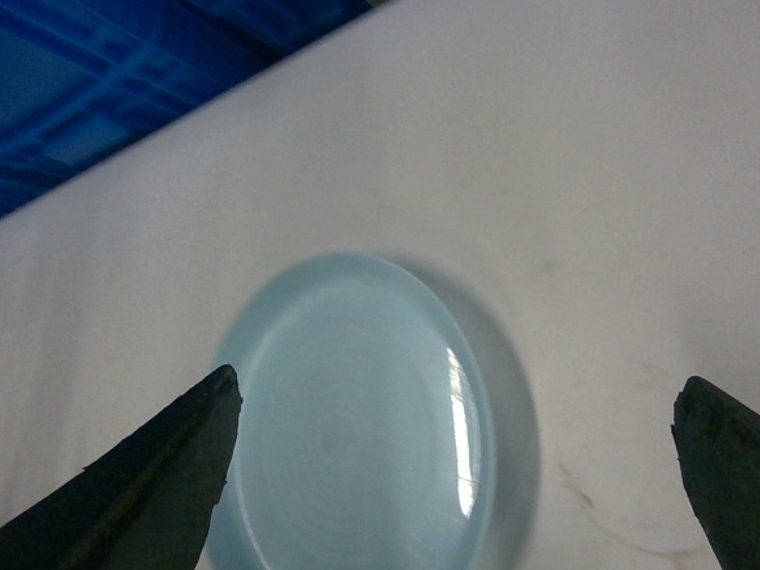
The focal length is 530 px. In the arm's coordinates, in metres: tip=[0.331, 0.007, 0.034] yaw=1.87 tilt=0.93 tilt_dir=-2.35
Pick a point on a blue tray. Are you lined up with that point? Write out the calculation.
Blue tray: pixel (355, 433)
Spot straight below the gripper: (604, 398)
Error right in the picture: about -0.117 m
Error up in the picture: about -0.017 m
Picture right, in the arm's axes = (cos(yaw), sin(yaw)) = (cos(1.87), sin(1.87)) = (-0.295, 0.956)
Picture up, in the arm's axes = (-sin(yaw), cos(yaw)) = (-0.956, -0.295)
Move = error right * picture right + error up * picture up = -0.117 * (-0.295, 0.956) + (-0.017) * (-0.956, -0.295) = (0.051, -0.107) m
New position = tip + move = (0.331, 0.007) + (0.051, -0.107) = (0.382, -0.100) m
Distance to move = sqrt(0.051^2 + (-0.107)^2) = 0.119 m
Lined up (within 0.02 m)? 0.119 >= 0.02, so no
